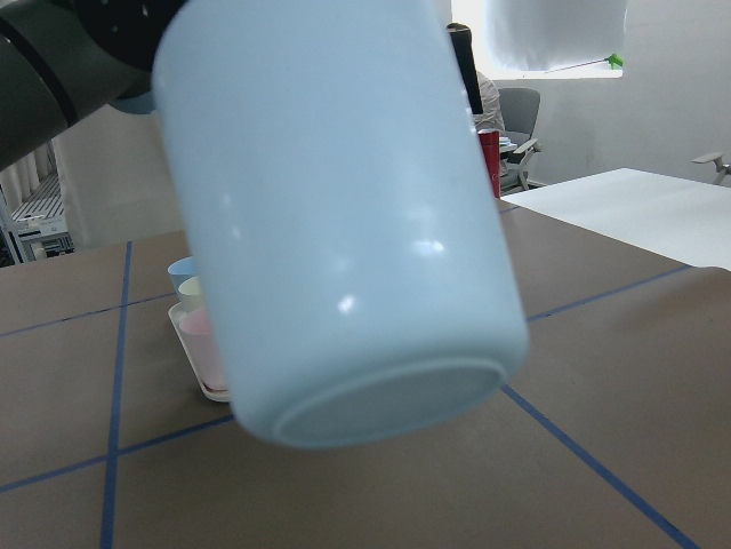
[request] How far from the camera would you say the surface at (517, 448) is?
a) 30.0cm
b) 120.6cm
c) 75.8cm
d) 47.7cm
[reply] d
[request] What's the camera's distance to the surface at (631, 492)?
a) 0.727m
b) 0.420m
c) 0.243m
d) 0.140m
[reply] b
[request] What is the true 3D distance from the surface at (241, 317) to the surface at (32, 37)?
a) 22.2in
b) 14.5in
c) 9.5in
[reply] c
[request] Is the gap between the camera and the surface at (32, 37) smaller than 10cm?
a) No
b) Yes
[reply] a
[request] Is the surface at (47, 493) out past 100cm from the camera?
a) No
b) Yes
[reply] a
